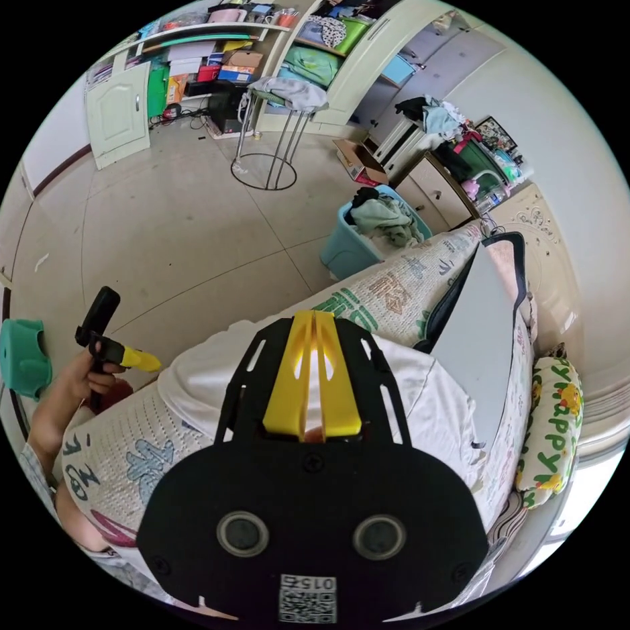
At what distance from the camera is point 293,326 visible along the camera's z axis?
105 mm

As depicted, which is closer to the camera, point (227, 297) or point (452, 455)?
point (452, 455)

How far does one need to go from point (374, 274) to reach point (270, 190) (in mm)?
929

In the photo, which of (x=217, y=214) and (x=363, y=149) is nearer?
(x=217, y=214)

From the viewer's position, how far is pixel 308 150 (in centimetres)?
120.7

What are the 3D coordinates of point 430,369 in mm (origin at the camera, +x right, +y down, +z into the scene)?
(199, 93, 282)

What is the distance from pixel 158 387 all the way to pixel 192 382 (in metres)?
0.045

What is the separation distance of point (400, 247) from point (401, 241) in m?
0.024

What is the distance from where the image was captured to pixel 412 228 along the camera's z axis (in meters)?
0.718

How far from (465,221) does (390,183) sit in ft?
2.274

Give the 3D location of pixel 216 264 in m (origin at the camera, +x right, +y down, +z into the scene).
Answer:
(-0.408, -0.211, 0.706)

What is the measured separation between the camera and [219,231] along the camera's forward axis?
0.750m

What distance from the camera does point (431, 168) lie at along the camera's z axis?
0.934 metres

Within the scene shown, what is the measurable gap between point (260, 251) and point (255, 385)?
82.0cm

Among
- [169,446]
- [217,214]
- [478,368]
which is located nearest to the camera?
[169,446]

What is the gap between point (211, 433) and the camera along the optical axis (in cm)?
16.1

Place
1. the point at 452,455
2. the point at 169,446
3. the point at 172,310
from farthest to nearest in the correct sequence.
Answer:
the point at 172,310 → the point at 452,455 → the point at 169,446

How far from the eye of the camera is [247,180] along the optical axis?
0.894 metres

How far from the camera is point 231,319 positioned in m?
0.672

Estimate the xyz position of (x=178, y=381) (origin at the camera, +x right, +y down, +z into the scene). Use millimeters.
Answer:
(-154, 74, 172)

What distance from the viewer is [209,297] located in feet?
2.171

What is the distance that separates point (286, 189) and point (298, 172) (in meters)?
0.243

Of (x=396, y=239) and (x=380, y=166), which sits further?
(x=380, y=166)
